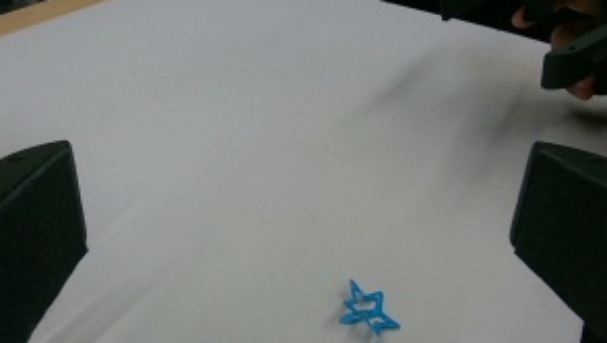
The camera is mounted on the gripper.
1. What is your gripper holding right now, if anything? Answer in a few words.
Nothing, the jaws are open.
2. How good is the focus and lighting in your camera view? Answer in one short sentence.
The view is dimly lit and slightly soft, but the main shapes are still clear.
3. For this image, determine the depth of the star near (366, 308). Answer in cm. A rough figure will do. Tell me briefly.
From the lens, the star near (366, 308) is about 22 cm away.
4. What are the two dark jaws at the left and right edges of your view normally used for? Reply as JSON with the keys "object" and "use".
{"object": "gripper jaws", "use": "grasping and holding objects"}
